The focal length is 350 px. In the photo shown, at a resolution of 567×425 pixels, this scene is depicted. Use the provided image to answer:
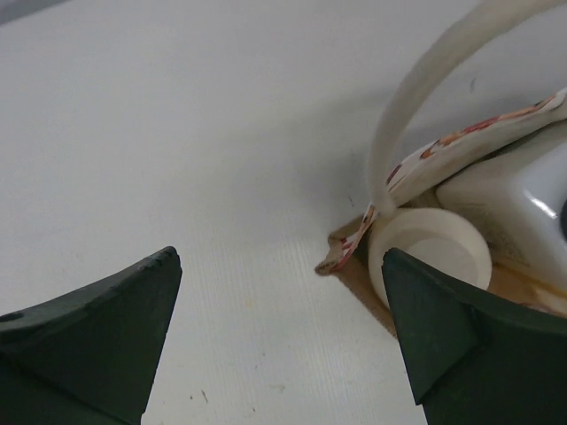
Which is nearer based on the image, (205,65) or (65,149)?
(205,65)

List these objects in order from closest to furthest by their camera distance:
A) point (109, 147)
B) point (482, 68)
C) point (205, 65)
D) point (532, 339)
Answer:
point (532, 339) → point (482, 68) → point (205, 65) → point (109, 147)

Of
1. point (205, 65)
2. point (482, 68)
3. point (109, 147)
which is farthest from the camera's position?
point (109, 147)

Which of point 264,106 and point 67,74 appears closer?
point 264,106

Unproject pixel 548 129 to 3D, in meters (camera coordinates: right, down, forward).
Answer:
(0.139, -0.045, 0.180)

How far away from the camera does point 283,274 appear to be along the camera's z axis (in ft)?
1.155

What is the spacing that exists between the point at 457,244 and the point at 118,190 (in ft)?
1.145

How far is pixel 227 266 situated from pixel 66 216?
207 mm

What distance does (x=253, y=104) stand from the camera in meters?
0.352

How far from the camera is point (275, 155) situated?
0.349 metres

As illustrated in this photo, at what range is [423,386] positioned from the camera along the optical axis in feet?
0.356

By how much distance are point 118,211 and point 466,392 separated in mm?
386

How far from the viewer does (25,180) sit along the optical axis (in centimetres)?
41.1

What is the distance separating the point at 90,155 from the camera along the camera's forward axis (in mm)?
392

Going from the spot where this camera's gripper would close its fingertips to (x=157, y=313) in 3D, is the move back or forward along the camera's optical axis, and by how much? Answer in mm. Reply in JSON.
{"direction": "back", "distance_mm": 26}

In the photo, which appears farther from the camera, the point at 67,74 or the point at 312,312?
the point at 67,74

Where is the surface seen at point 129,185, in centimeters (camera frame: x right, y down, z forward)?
(-17.3, -3.3, 38.3)

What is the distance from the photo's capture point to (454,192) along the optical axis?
23.1 centimetres

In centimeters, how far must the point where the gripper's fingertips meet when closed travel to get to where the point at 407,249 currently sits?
7.7

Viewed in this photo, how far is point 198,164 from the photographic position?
0.366m

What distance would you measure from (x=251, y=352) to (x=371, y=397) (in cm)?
12.9

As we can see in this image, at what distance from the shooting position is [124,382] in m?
0.099

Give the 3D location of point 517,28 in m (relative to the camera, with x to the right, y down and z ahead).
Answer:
(0.206, -0.165, 0.302)

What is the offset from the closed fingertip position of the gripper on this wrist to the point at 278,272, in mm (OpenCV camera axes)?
(-5, 41, 204)

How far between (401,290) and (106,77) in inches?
15.73

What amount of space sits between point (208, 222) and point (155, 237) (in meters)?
0.065

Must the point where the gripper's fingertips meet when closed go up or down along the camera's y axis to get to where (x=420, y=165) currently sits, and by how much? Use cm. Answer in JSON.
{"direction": "up", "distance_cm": 4.6}
